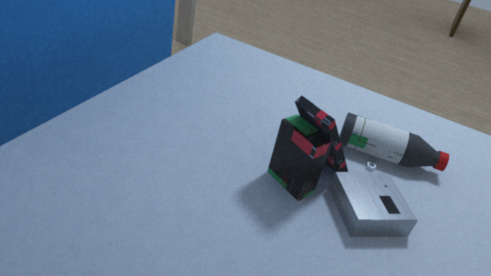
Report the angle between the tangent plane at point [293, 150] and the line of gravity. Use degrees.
0°
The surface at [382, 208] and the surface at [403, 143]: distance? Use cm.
15.1 cm
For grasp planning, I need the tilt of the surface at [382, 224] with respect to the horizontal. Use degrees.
89°
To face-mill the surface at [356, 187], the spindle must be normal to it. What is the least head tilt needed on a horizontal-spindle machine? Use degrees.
90°
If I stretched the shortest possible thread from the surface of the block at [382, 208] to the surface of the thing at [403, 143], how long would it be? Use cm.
6.1 cm
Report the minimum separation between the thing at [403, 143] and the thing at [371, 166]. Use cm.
1.5 cm
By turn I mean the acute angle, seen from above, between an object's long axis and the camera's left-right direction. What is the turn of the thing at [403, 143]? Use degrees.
20°
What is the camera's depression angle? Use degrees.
37°
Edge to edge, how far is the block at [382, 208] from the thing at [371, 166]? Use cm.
4.1 cm
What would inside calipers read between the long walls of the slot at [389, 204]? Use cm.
1.7 cm
